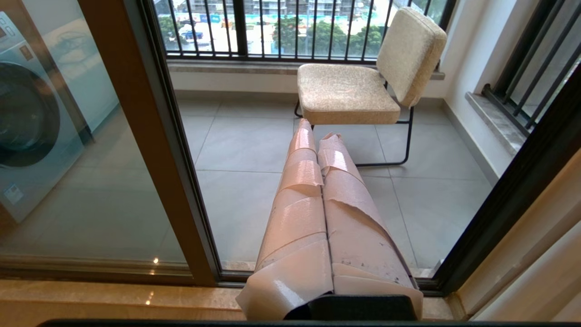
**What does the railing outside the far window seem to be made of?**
Dark painted metal

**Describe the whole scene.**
The view looks through an open sliding glass door onto a tiled balcony, where a cream upholstered chair with a dark frame stands near the railing. A front-loading washing machine is visible behind the glass on the left, and there are trees and buildings outside. Two long gripper fingers wrapped in pale, peeling tape reach forward from the bottom of the view.

**i need the depth for the chair located at (362,77)
Round it.**
It's 186 centimetres away.

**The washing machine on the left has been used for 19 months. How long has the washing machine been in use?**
The washing machine has been in use for 19 months.

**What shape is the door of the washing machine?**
The washing machine's door is round.

